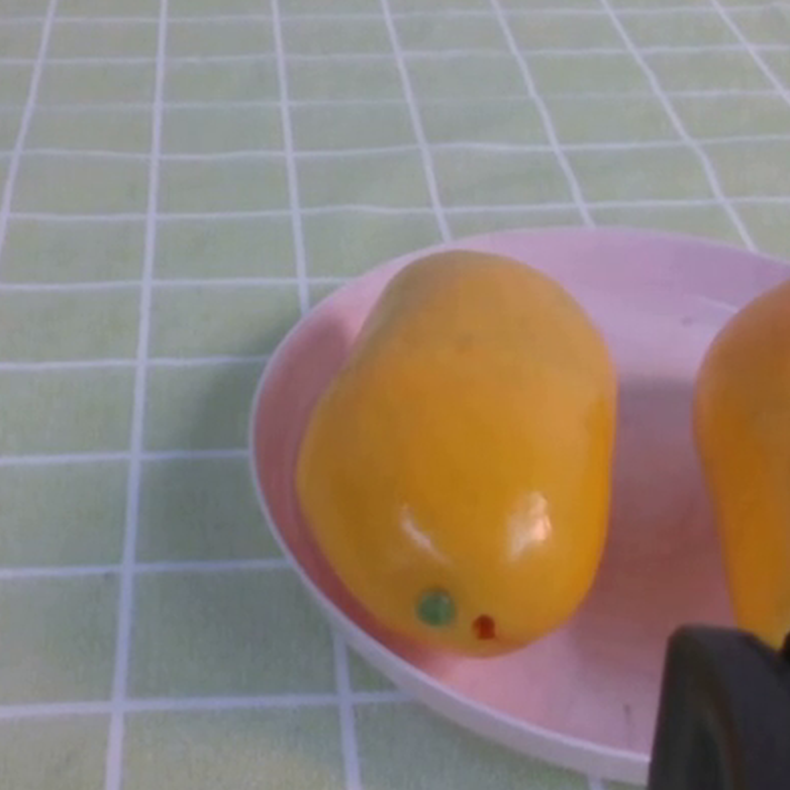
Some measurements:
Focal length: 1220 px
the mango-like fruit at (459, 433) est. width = 2.6 in
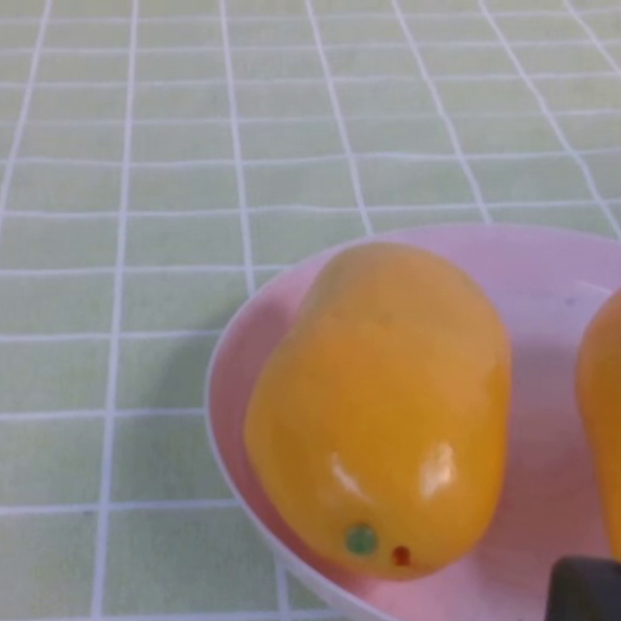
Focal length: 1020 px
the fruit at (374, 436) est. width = 2.5 in
